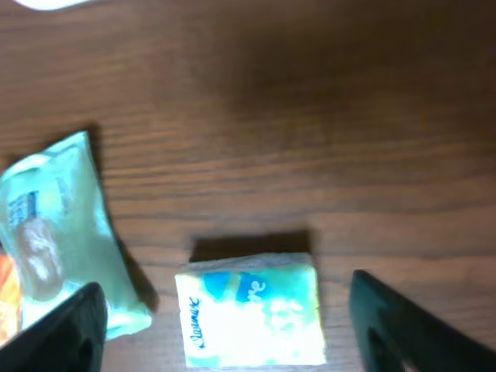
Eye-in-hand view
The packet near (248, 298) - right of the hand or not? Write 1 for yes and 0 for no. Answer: 1
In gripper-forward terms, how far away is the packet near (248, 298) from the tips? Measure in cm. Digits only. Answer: 5.6
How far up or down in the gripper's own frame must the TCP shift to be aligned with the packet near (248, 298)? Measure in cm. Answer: 4.9 down
